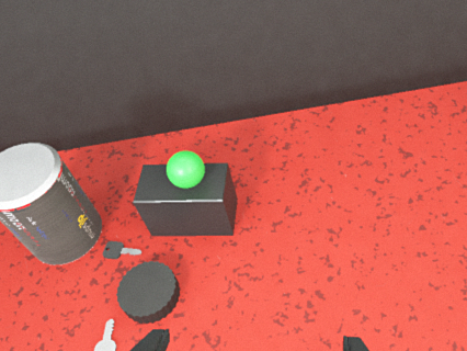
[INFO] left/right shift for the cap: 12 cm to the left.
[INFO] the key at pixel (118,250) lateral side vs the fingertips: Left.
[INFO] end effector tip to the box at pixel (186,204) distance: 31 cm.
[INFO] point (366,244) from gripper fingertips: 33 cm.
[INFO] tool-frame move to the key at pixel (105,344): 16 cm to the left; 17 cm down; 23 cm forward.
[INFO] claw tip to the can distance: 33 cm.
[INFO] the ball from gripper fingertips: 29 cm.
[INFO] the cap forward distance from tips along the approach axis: 26 cm.
